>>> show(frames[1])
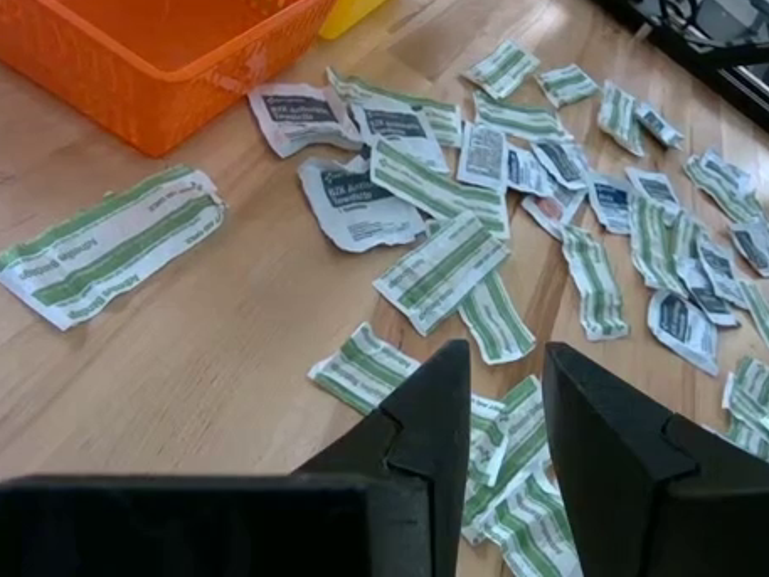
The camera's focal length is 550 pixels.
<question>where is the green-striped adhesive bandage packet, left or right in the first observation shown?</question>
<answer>left</answer>
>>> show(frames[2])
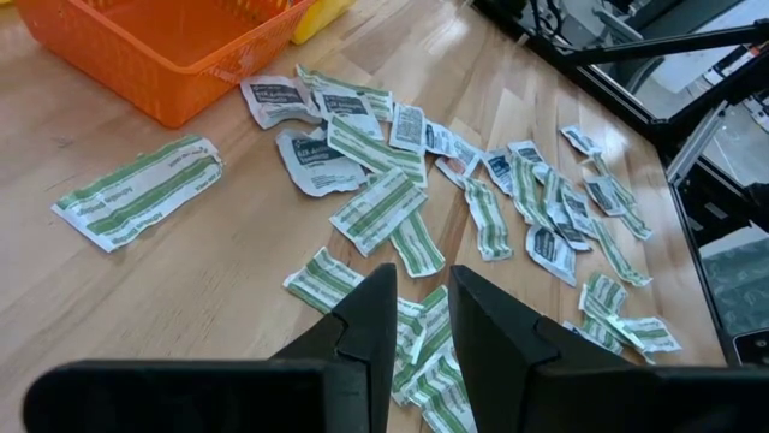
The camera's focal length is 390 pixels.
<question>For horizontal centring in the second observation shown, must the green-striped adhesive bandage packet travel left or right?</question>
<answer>right</answer>
